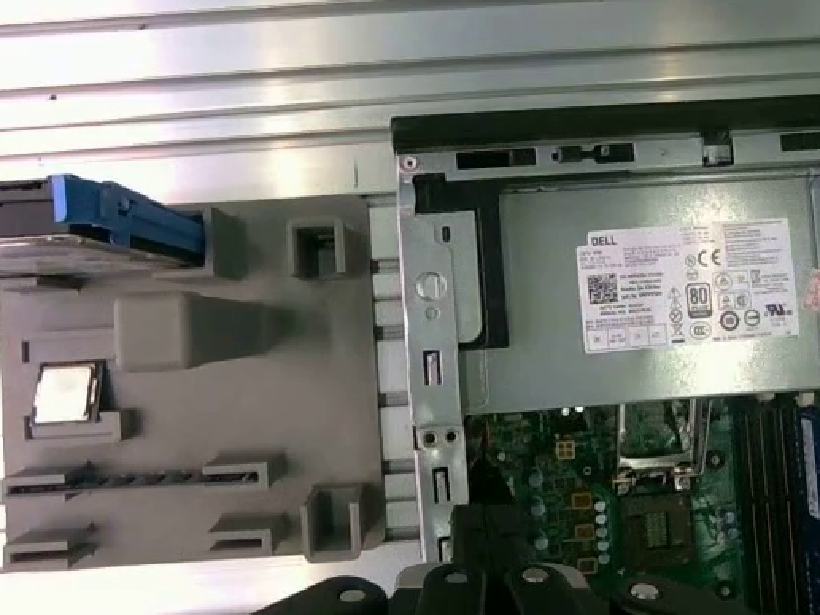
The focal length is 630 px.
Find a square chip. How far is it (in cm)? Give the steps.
Position in the image: (655, 522)
Endpoints: (654, 496), (660, 566)
Apparent span = √((660 - 654)² + (566 - 496)²) = 70 px
Actual span ≈ 4.0 cm
Distance = focal length × actual span / apparent span = 630 × 4.0 / 70 = 36.0 cm
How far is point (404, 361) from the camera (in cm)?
37.7
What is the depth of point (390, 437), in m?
0.374
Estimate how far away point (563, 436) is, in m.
0.355
